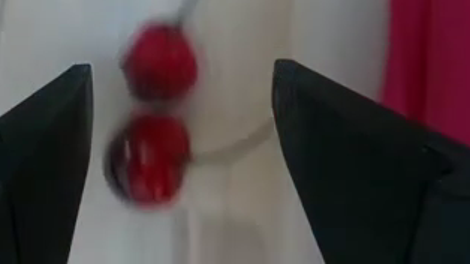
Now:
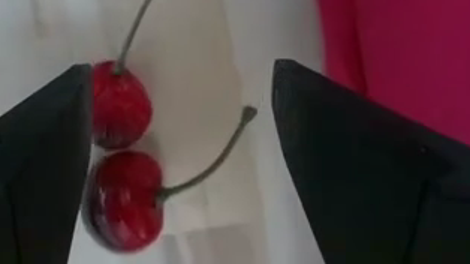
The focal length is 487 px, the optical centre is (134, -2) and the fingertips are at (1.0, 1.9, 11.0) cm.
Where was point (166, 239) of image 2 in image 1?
[179, 213]
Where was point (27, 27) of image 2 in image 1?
out of view
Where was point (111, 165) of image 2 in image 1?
[144, 119]
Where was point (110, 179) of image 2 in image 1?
[139, 131]
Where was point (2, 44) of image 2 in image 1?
out of view
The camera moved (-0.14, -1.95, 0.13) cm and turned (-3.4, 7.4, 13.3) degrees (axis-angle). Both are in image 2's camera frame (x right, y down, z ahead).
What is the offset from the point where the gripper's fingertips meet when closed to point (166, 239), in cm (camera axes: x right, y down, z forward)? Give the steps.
Match in image 1: (179, 213)
Lens distortion: small
With the camera's turn undone = (179, 213) rotated by (3.4, -7.4, -13.3) degrees = (160, 169)
Parallax in y = 169 − 239 = -70 px
Pixels from centre = 169 − (-2) = 171 px
Depth = (focal length × move down − pixels from centre × move ahead) / parallax = (487 × (-1.95) − 171 × 0.13) / (-70) = (-949.65 − 22.23) / (-70) = -971.88 / (-70) = 13.9 cm
Right of the camera = (x − centre x) × depth / focal length = (166 − 134) × 13.9 / 487 = 0.9 cm
Down from the camera = (y − centre y) × depth / focal length = (239 − (-2)) × 13.9 / 487 = 6.9 cm
Offset = (right, down, depth) − fingertips = (0.9, 6.9, 13.9) − (1.0, 1.9, 11.0) = (-0.1, 5.0, 2.9) cm
Is that point where the fingertips would close? no
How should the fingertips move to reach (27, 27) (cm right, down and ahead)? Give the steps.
Match in image 1: out of view, so can't triangulate
Depth ≈ 13.9 cm
Right of the camera = (x − centre x) × depth / focal length = (27 − 134) × 13.9 / 487 = -3.1 cm
Down from the camera = (y − centre y) × depth / focal length = (27 − (-2)) × 13.9 / 487 = 0.8 cm
Offset = (right, down, depth) − fingertips = (-3.1, 0.8, 13.9) − (1.0, 1.9, 11.0) = (-4.1, -1.1, 2.9) cm
Is that point where the fingertips would close? no
